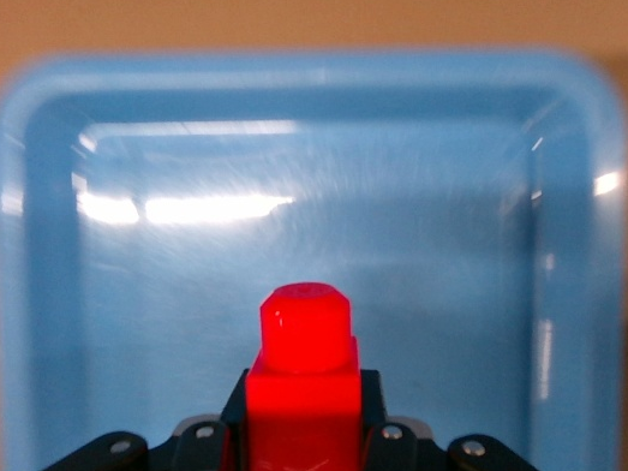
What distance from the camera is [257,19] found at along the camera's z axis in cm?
21.7

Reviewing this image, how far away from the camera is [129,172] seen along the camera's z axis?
0.734 feet

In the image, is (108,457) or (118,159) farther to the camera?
(118,159)

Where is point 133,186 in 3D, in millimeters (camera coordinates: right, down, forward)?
(-85, -23, 224)

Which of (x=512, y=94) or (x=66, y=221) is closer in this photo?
(x=512, y=94)

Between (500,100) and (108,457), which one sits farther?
(500,100)

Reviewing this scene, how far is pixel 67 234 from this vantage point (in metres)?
0.221

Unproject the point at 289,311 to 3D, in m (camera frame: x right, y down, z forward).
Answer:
(-0.006, 0.021, 0.128)

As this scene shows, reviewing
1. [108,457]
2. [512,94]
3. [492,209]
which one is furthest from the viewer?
[492,209]

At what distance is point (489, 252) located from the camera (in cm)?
21.4

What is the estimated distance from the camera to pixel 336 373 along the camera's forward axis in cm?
12.6

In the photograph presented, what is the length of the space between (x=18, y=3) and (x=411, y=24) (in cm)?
18.3

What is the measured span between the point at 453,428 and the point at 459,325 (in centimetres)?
5.1

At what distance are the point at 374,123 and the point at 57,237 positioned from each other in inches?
6.05

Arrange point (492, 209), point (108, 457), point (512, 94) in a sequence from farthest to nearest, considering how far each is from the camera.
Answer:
point (492, 209)
point (512, 94)
point (108, 457)

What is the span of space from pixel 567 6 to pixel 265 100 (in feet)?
0.475

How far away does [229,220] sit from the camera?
0.222m

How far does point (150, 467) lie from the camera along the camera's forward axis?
0.113 metres

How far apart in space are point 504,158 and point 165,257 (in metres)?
0.166

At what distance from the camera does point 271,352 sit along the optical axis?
0.130 metres

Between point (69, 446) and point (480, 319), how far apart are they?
0.665 feet

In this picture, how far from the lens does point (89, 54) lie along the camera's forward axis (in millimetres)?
223

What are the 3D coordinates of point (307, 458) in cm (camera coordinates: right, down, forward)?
(-0.2, 6.0, 12.5)
